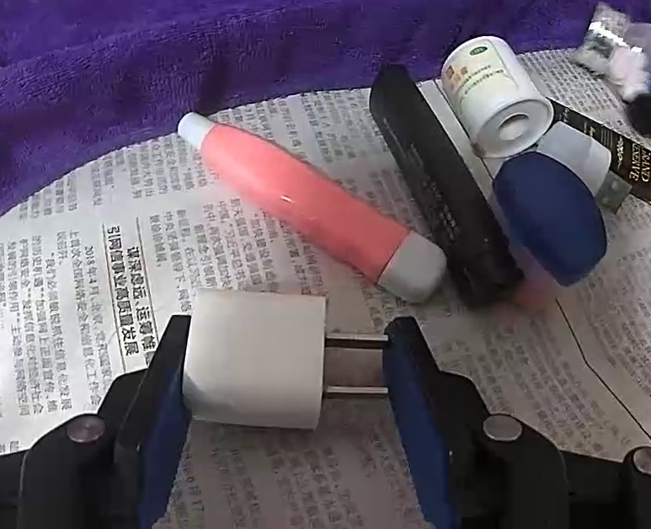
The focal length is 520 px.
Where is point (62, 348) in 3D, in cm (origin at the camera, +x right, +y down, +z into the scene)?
(-6.6, 2.3, 11.9)

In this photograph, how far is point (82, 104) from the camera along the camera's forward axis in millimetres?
125

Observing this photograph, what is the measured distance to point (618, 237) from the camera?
0.159 meters

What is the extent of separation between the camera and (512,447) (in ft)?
0.251

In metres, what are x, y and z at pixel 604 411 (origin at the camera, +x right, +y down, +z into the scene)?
(0.078, 0.043, 0.127)

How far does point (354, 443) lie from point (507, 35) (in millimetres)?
158

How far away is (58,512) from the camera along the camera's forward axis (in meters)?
0.059

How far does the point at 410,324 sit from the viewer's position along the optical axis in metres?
0.115

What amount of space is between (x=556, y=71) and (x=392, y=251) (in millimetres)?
130

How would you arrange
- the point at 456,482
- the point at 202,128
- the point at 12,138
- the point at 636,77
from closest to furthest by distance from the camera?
the point at 456,482, the point at 12,138, the point at 202,128, the point at 636,77

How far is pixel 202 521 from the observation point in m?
0.105

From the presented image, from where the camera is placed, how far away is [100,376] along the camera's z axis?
4.66 inches

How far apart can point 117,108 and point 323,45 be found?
65 mm

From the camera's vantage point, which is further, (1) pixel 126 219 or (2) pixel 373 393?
(1) pixel 126 219

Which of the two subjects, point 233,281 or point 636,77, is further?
point 636,77

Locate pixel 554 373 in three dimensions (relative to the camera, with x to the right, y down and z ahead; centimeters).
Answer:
(6.4, 3.2, 13.2)

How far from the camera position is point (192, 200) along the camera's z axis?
0.144 meters

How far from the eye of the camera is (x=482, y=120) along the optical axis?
0.148 meters

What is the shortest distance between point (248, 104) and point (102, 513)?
0.132m

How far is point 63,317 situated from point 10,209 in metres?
0.041

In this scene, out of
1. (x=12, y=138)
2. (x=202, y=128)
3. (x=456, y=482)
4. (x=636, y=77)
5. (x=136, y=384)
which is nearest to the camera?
(x=456, y=482)

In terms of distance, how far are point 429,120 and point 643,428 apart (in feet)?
0.366

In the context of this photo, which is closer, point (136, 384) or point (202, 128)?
point (136, 384)
